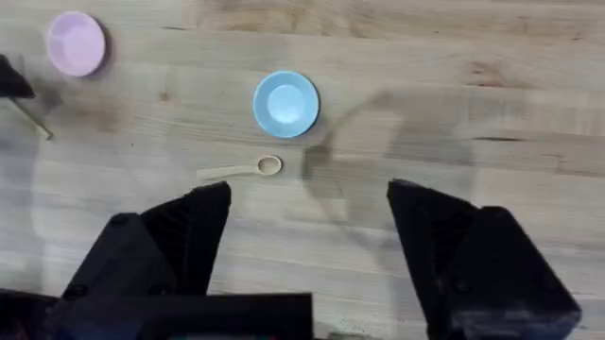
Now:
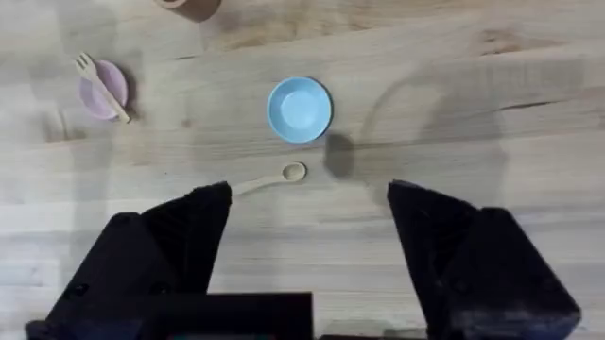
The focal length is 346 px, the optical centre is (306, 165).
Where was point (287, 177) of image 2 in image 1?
[262, 169]
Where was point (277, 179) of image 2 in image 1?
[251, 170]
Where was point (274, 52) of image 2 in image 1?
[269, 41]
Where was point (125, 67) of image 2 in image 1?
[106, 25]
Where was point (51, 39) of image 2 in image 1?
out of view
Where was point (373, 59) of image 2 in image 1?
[367, 68]
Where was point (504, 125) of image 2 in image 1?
[475, 153]
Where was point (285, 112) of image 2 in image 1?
[271, 104]
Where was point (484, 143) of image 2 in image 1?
[455, 167]
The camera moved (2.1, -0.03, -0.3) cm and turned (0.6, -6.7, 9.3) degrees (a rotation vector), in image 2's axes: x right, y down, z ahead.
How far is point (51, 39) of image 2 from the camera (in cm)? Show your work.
Same point in image 1: out of view, so can't triangulate
Depth ≈ 49.0 cm
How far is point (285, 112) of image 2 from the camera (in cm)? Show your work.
Same point in image 1: (271, 104)
Lens distortion: small
Without the rotation = (271, 104) rotated by (-0.6, 6.7, -9.3) degrees = (302, 111)
Parallax in x = 302 - 285 = 17 px
Pixels from centre = 302 - 306 = -4 px
Depth = (focal length × move right - pixels from centre × move ahead) / parallax = (346 × 2.1 - (-4) × (-0.3)) / 17 = (726.6 - 1.2) / 17 = 725.4 / 17 = 42.7 cm
